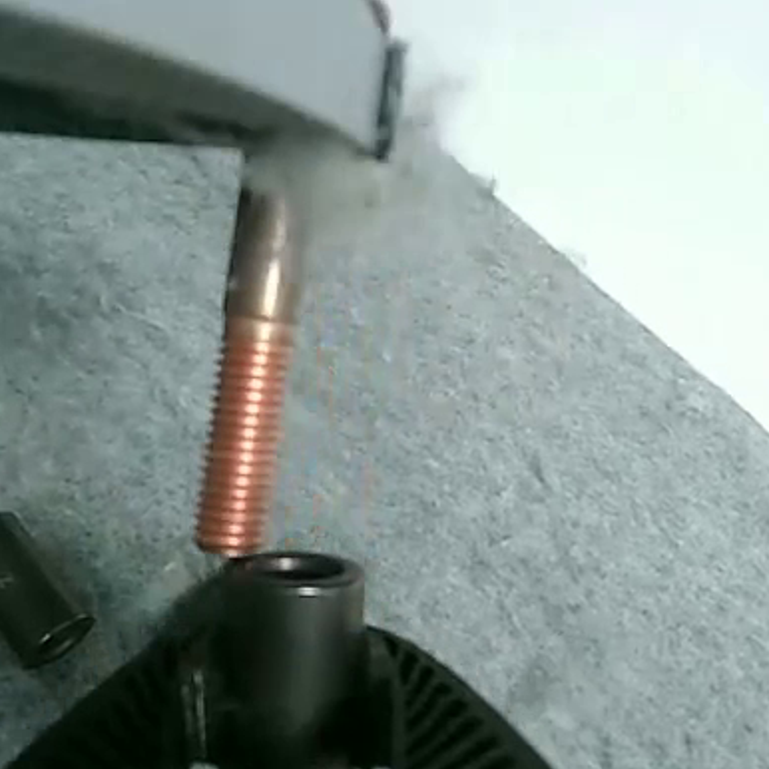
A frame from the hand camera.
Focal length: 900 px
Operator: How long is the threaded shaft at 248,423 in reality? Measure in centimetres.
Robot: At its longest, the threaded shaft at 248,423 measures roughly 4.6 centimeters.
Operator: Give me the range from the camera to the loose black sleeve at 22,586. Measure in centimetres.
Robot: In this image, the depth of the loose black sleeve at 22,586 is roughly 20.1 centimeters.
Operator: How far is the threaded shaft at 248,423 from where the picture was taken? Measure in centimetres.
Robot: The distance between the lens and the threaded shaft at 248,423 is 11.7 centimeters.
